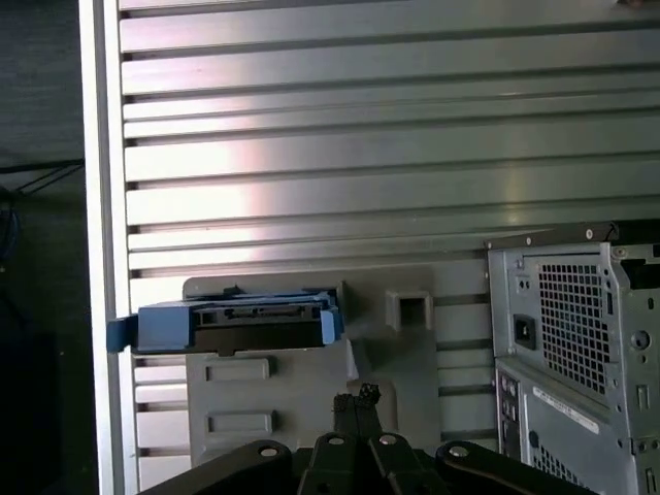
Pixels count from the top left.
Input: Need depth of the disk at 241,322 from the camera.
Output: Around 8 in.
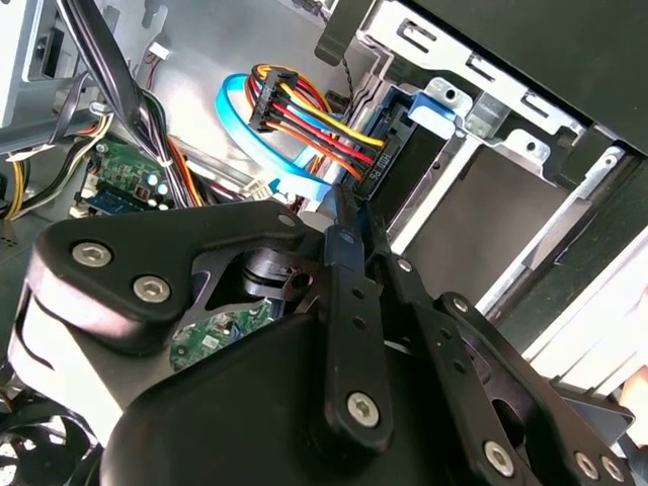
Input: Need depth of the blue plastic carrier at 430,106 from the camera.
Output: Around 5 in.
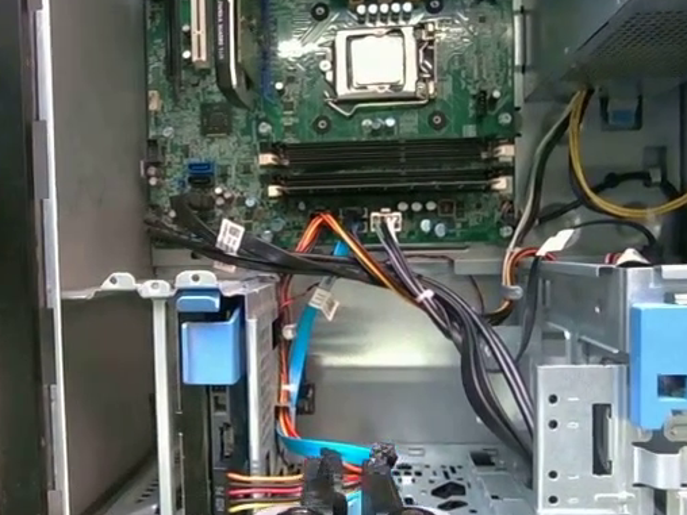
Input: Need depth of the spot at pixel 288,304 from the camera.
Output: Around 12 in.
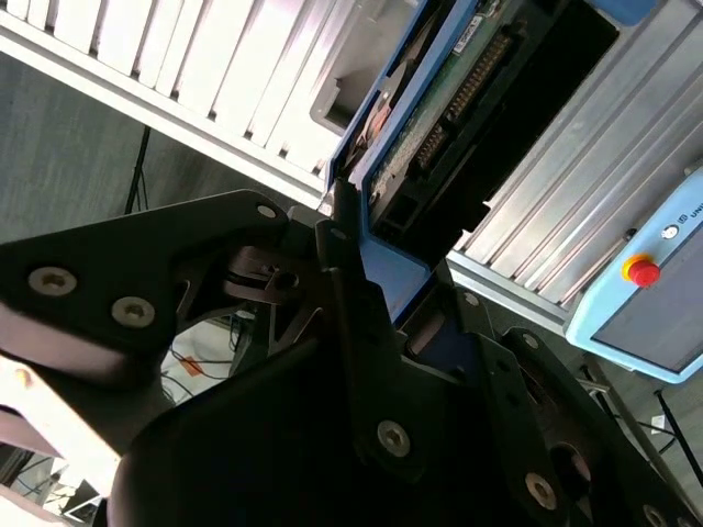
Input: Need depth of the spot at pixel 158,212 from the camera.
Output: Around 4 in.
